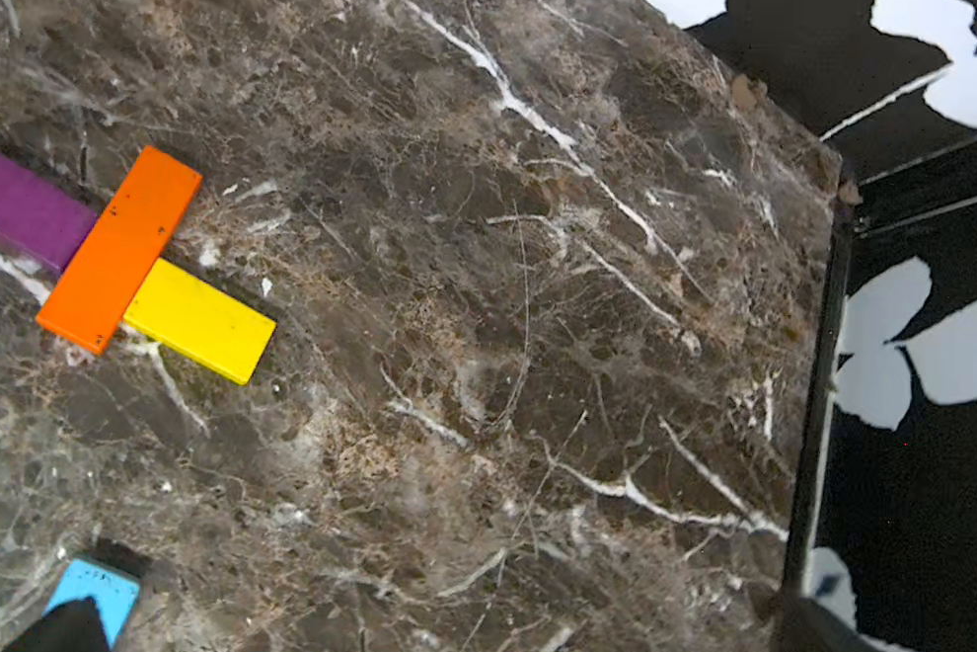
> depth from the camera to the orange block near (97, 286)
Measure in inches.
11.3
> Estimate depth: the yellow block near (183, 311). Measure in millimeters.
299
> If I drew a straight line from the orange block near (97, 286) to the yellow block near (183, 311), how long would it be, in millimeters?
37
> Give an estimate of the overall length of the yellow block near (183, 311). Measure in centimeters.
6.0
